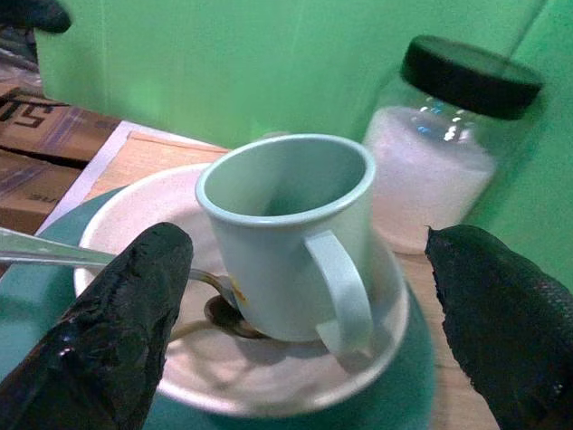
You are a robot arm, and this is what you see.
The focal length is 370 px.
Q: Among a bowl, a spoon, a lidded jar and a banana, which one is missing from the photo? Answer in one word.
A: Banana
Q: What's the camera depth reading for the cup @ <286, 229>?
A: 138 mm
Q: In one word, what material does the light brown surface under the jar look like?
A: Wood
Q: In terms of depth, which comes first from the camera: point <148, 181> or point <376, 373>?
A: point <376, 373>
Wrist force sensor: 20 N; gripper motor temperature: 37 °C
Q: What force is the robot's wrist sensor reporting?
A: The wrist force sensor reads 20 N.
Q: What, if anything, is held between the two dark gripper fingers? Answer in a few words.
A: Nothing is clearly held
